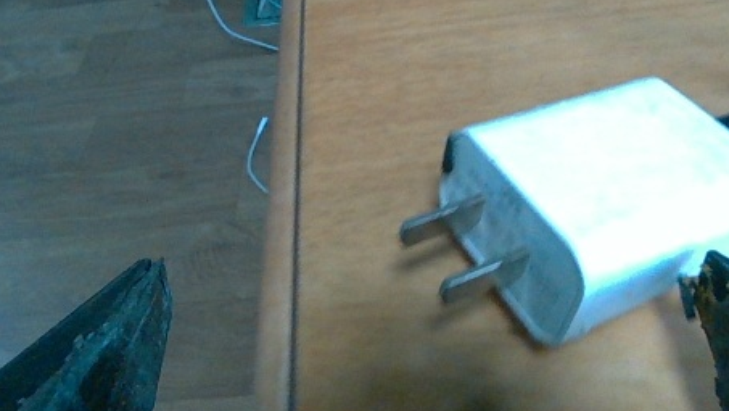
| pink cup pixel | can't see any pink cup |
